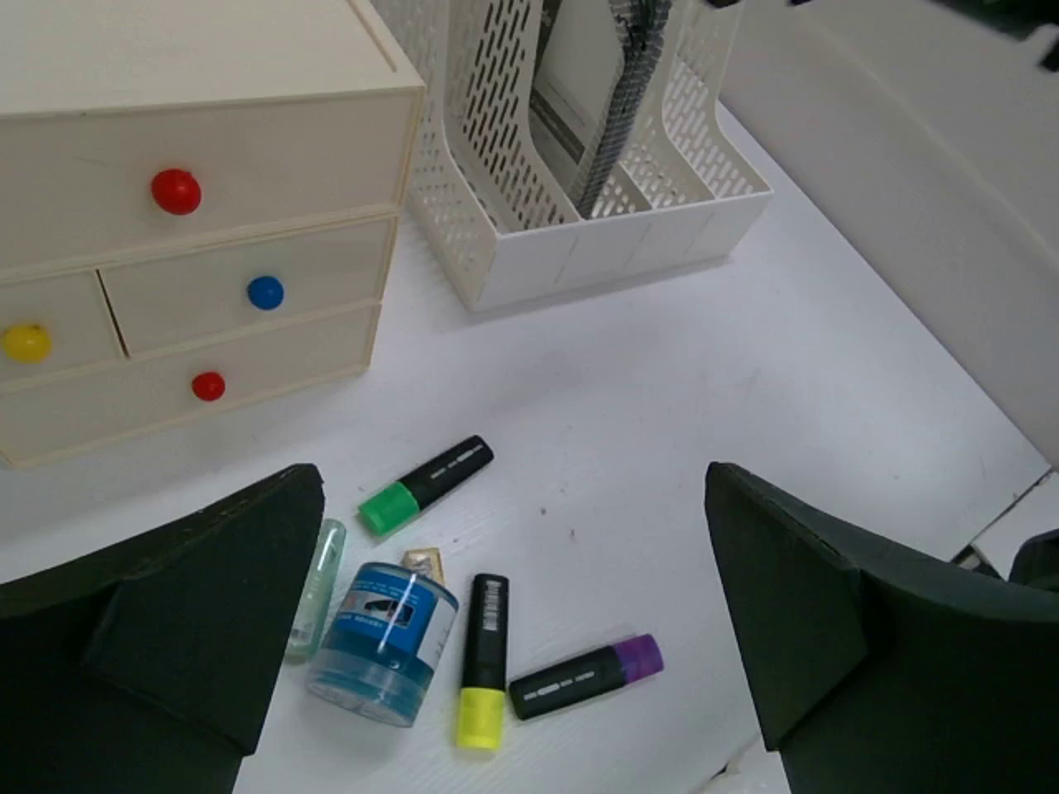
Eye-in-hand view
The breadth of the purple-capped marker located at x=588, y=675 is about 2.6 cm.
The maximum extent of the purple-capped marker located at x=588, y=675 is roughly 10.5 cm.
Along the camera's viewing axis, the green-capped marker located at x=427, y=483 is 44.3 cm out.
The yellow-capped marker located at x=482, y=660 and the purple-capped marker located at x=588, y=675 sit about 7.0 cm from each other.
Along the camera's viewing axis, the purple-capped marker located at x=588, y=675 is 41.0 cm out.
